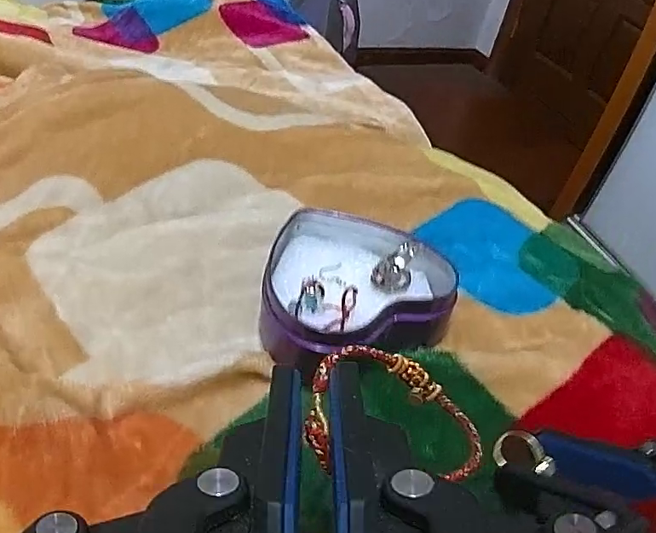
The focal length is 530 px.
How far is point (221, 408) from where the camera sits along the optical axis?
0.226 meters

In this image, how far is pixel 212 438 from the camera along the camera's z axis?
214mm

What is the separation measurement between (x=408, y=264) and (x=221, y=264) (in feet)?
0.342

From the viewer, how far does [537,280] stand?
31.8 cm

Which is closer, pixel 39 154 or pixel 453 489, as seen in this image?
pixel 453 489

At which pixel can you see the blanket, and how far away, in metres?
(19, 210), 0.279 metres

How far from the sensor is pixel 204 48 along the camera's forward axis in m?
0.665

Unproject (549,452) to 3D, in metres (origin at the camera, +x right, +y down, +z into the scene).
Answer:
(0.085, 0.072, 0.180)

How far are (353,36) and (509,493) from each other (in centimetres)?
148.7

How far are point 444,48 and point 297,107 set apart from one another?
6.252ft

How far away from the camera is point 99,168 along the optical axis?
30.9cm

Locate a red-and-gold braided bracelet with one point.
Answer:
[402,397]

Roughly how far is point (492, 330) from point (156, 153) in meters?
0.237

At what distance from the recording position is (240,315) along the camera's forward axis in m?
0.268

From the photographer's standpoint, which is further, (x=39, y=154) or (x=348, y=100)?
(x=348, y=100)

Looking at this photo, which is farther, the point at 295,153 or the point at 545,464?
the point at 295,153

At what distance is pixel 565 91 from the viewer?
183.1 cm

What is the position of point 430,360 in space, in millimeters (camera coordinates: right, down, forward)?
(50, 46, 252)

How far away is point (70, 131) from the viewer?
1.036 feet
